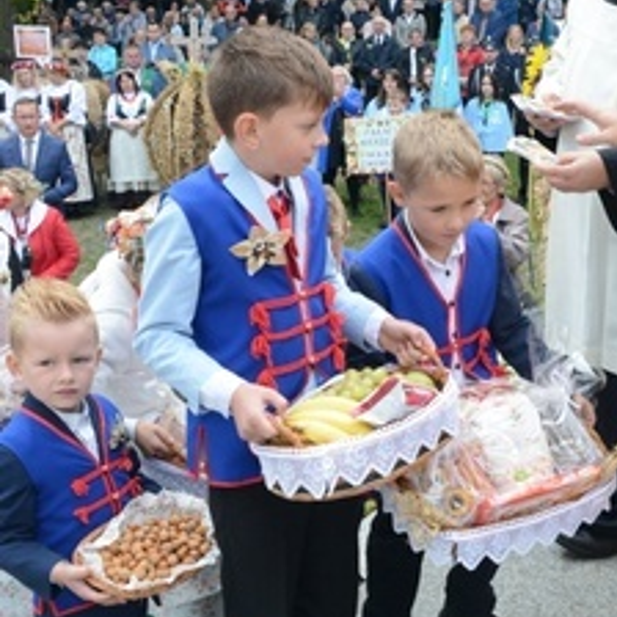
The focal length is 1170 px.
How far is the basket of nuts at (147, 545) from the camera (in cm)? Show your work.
Edges: (91, 580), (210, 513)
Physical size ≈ 34.1 cm
Size in pixels = √((210 − 91)² + (580 − 513)²) = 137 px
Depth = focal length × physical size ÷ size in pixels = 1170 × 34.1 ÷ 137 = 291.2 cm
